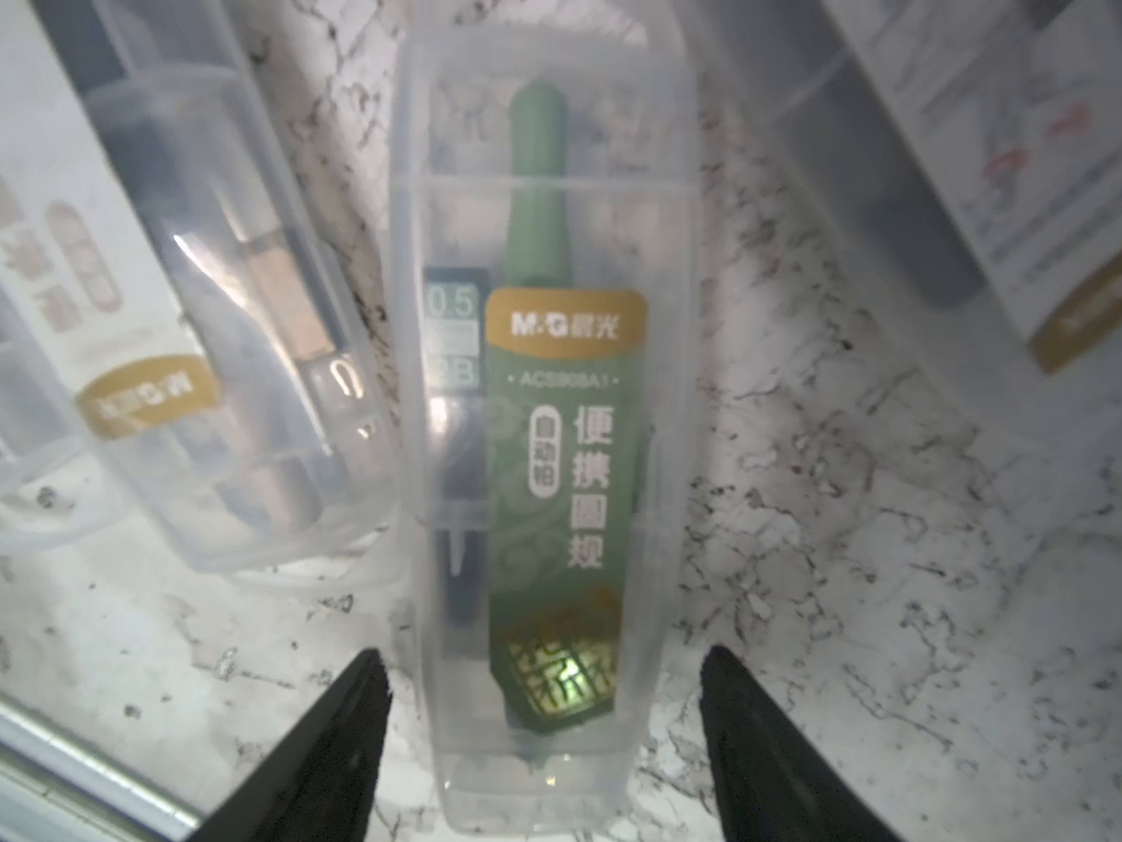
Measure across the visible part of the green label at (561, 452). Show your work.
Physical size: about 7.2 cm
Edge pixels: (554, 731), (566, 289)
Apparent size = sqrt((566 - 554)^2 + (731 - 289)^2) = 442 px
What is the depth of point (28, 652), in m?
0.102
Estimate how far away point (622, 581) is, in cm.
7.7
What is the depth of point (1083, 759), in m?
0.115
